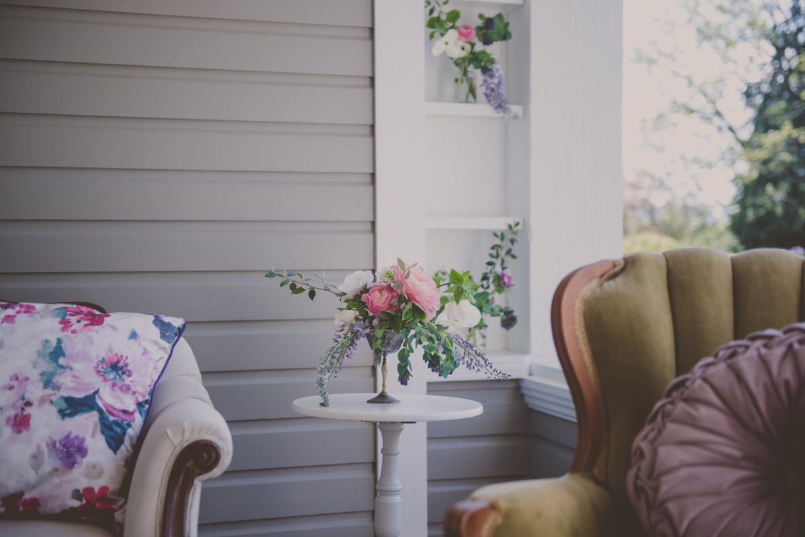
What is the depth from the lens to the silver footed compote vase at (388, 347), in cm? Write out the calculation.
Edges: (386, 332), (386, 404)
Real size parallel to the image plane ≈ 18.0 cm
Size in pixels = 404 − 332 = 72 px
Focal length ≈ 710 px
Distance from the camera = focal length × real size / size in pixels = 710 × 18.0 / 72 = 177.5 cm
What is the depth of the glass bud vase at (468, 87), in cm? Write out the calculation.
Edges: (466, 70), (466, 102)
Real size parallel to the image plane ≈ 11.4 cm
Size in pixels = 102 − 70 = 32 px
Distance from the camera = focal length × real size / size in pixels = 710 × 11.4 / 32 = 252.9 cm
